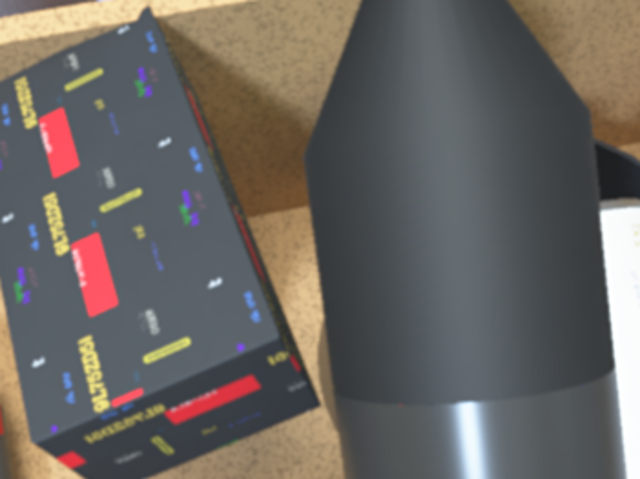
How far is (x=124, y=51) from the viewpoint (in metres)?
0.394

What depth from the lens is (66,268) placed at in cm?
34.1

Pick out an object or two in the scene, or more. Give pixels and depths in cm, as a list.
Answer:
- bottle (478,410): 26.8 cm
- box (128,264): 33.5 cm

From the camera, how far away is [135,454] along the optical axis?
33.7cm

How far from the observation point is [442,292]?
0.268 meters

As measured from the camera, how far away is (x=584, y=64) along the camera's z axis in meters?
0.554
